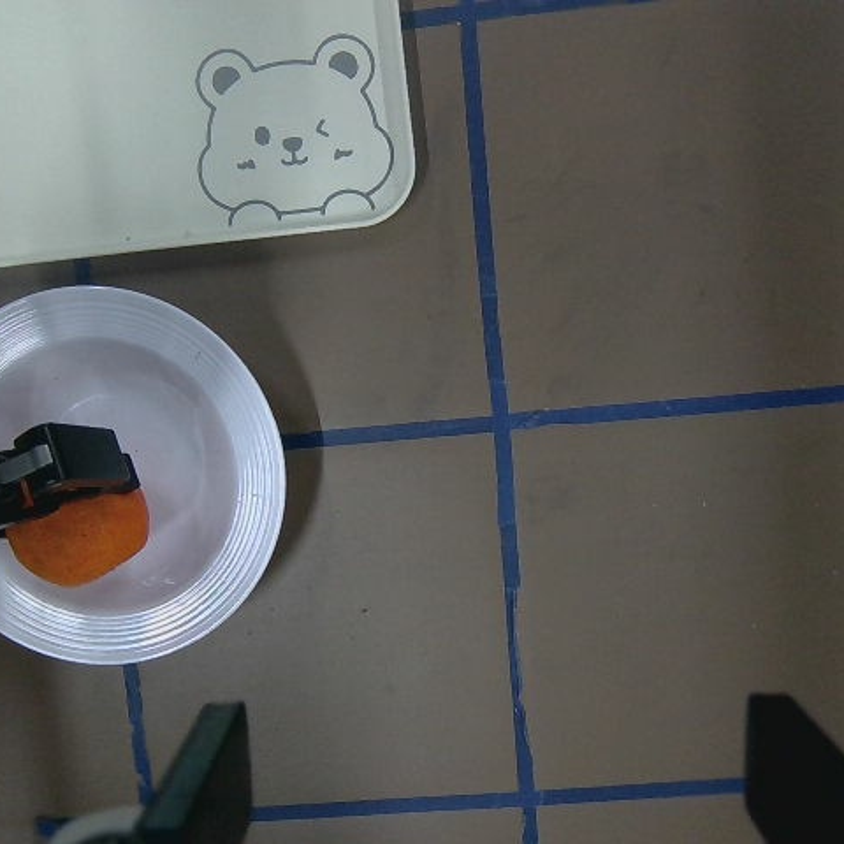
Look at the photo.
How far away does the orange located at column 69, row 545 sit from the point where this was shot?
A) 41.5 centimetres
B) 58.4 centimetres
A) 41.5 centimetres
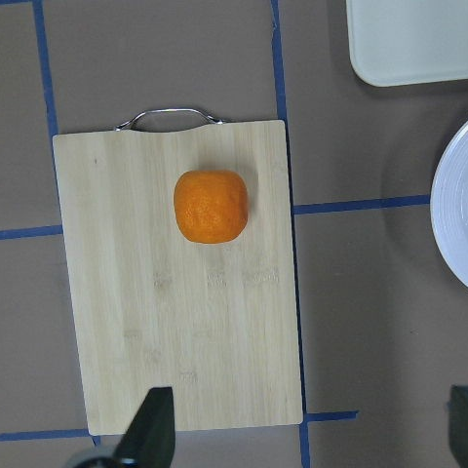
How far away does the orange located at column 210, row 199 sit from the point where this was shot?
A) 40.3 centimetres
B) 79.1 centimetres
A) 40.3 centimetres
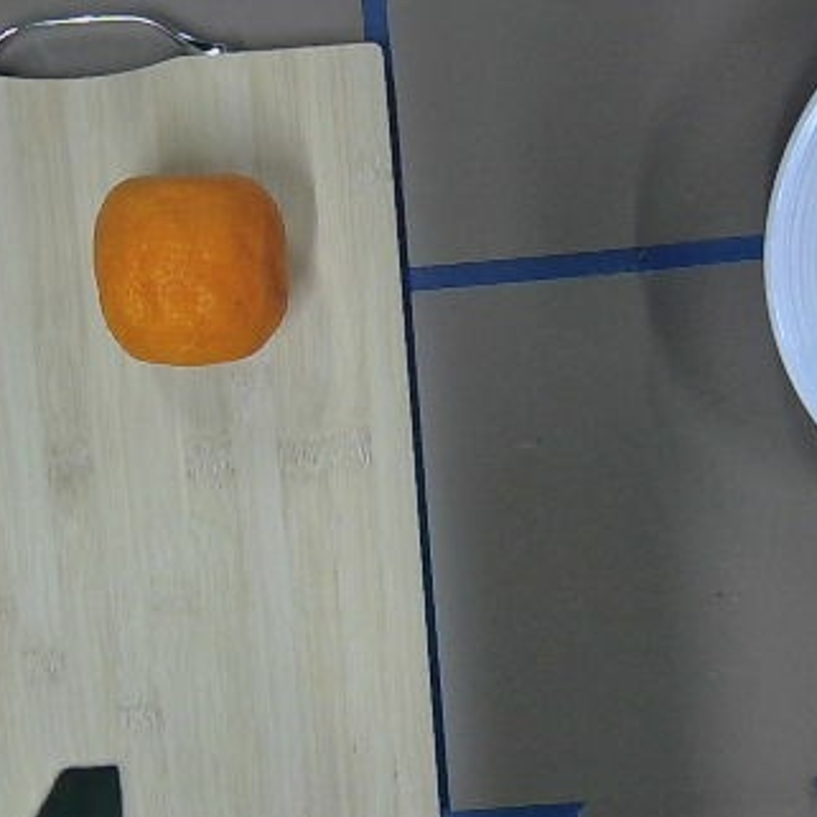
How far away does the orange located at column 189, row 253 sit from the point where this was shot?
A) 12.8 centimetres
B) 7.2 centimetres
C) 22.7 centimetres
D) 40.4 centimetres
D) 40.4 centimetres
